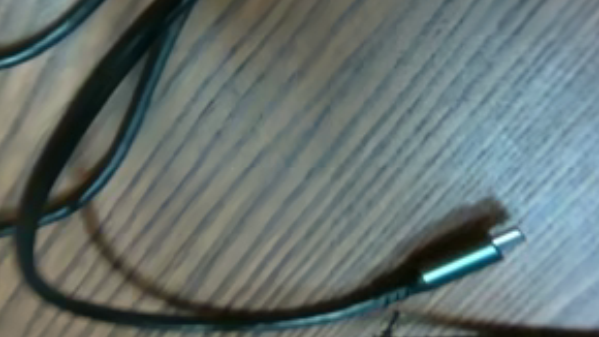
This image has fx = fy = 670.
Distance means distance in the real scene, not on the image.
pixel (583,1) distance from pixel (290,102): 7 centimetres
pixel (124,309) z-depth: 20 centimetres
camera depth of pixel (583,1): 17 centimetres
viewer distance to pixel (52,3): 15 centimetres
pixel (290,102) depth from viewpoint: 17 centimetres
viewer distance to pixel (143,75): 16 centimetres
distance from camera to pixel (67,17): 16 centimetres
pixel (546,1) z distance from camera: 17 centimetres
